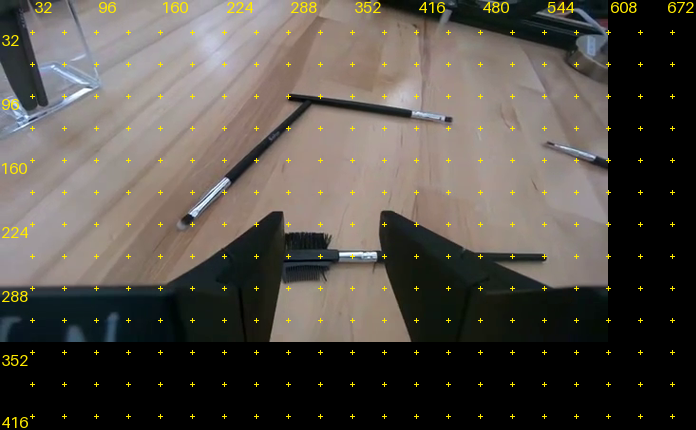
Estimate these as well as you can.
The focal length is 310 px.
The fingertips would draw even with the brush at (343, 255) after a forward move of 0.04 m.
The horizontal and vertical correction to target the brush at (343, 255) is 0.01 m to the right and 0.04 m down.
